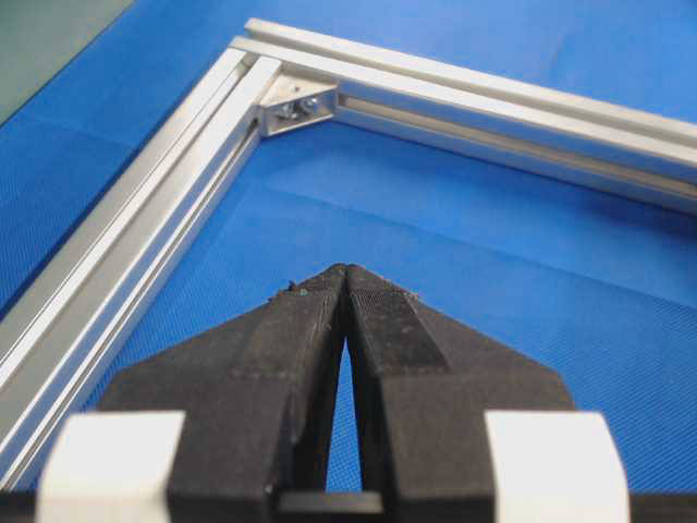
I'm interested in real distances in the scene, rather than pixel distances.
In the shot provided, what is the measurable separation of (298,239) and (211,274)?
1.58 inches

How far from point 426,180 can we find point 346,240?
0.178ft

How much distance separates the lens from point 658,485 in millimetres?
232

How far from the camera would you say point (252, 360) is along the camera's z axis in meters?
0.082

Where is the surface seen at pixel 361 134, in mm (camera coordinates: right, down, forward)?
(12, -60, 343)

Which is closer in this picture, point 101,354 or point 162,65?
point 101,354

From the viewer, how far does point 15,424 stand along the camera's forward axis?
0.208 m

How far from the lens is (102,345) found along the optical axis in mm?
246

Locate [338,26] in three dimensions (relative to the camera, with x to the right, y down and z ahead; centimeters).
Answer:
(0.1, -13.4, 40.4)

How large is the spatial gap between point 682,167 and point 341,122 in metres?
0.158

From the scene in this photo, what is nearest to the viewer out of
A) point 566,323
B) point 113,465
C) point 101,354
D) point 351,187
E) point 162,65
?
point 113,465

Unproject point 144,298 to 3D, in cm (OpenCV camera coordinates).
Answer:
(-7.2, 1.6, 26.1)

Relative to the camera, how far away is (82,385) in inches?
9.29

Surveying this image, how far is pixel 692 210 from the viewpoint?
0.315m

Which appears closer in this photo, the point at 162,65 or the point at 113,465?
the point at 113,465

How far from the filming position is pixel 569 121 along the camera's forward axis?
0.311m

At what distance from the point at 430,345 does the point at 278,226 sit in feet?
0.712

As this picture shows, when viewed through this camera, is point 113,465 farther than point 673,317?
No

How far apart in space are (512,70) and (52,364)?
0.283m

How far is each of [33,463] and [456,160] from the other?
0.728ft

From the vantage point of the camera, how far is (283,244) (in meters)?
0.294

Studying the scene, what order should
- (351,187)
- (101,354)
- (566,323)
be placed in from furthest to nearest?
(351,187) > (566,323) > (101,354)

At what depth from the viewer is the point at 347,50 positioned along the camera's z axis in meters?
0.339
